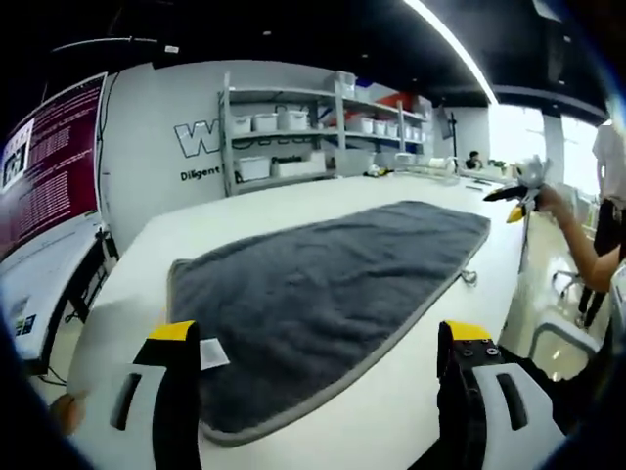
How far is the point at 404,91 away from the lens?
395.1cm

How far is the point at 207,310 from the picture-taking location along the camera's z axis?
21.1 cm

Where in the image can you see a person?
(597, 246)

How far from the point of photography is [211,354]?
15.4 centimetres

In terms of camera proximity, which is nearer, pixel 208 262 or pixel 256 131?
pixel 208 262

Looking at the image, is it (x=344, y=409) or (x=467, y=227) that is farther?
(x=467, y=227)

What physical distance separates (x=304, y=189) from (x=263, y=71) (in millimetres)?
2711

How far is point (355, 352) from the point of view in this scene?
161mm

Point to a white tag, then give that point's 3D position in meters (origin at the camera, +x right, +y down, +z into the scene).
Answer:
(214, 355), at (-0.097, 0.114, 0.154)

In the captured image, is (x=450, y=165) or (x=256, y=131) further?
(x=256, y=131)

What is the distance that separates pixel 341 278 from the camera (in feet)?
0.884

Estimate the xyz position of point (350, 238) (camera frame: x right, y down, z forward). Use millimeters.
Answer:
(64, 7, 395)

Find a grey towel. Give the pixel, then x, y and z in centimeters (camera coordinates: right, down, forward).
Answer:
(324, 285), at (0.9, 6.4, 25.7)

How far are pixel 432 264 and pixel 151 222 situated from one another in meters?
1.053

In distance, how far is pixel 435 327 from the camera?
17.7 cm

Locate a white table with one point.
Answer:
(324, 201)

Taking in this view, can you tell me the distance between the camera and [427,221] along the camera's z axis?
0.462 m

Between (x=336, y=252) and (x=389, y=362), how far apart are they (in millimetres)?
214

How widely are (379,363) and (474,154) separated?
5364mm

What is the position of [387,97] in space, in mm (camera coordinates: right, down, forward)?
(1581, -3079, 3725)

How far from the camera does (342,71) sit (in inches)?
95.34
